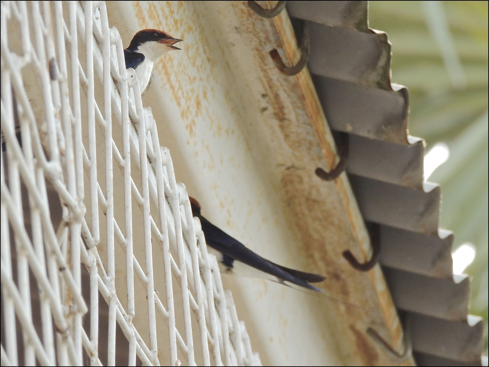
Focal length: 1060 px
Q: From this vantage point, how far off is the rusted hook at <303, 55>? In m, please. Leave out the unit.
A: 0.678
Q: From where this photo was taken, how far away is the swallow at <247, 258>? In m, please. Leave out the unit.
A: 0.690
Q: camera to the surface at <163, 17> distance pls
In m, please. Leave out the unit.
A: 0.673
Q: distance from camera to the surface at <253, 34>? In m, please. Leave out the unit.
A: 0.696
